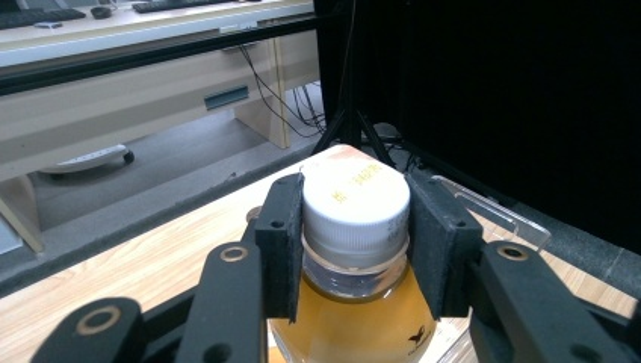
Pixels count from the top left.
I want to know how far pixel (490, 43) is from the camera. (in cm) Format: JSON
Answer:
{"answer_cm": 115}
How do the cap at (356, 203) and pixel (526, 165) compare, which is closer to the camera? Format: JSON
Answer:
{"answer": "cap at (356, 203)"}
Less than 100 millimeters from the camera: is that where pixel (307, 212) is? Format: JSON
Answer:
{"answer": true}
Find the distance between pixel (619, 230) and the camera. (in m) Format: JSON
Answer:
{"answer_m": 1.09}
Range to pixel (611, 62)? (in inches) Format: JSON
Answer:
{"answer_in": 37}
